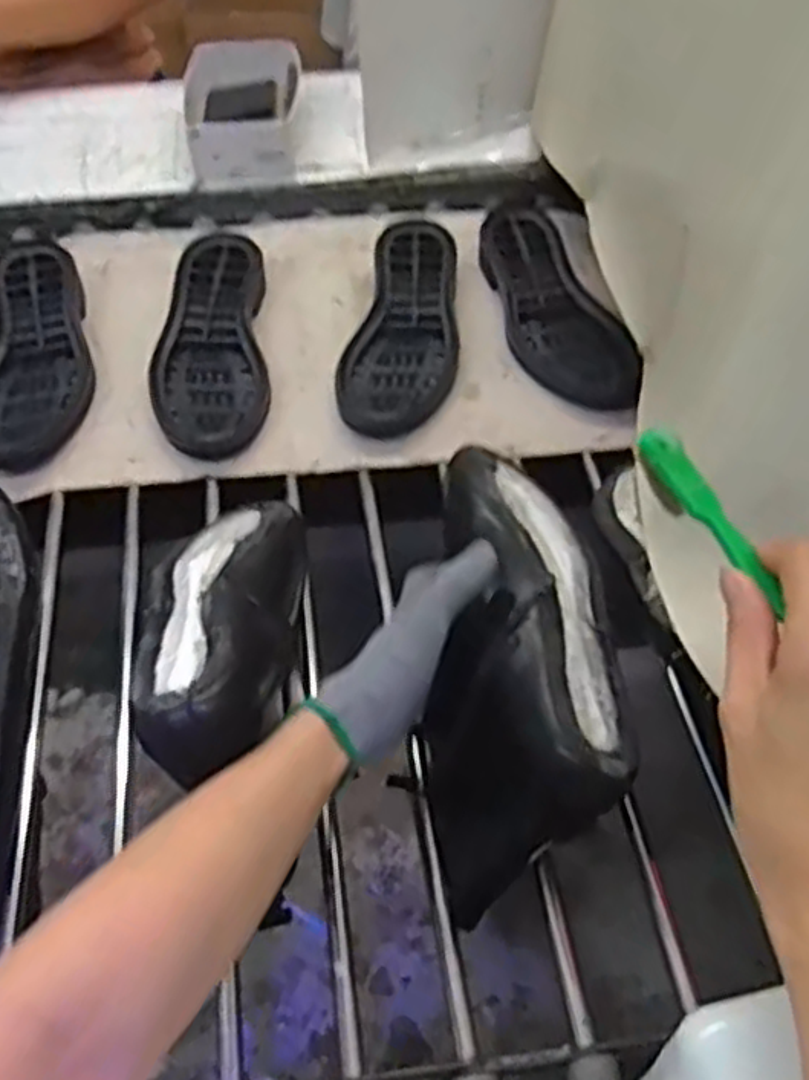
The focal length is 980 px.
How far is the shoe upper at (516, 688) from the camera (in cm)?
59.4
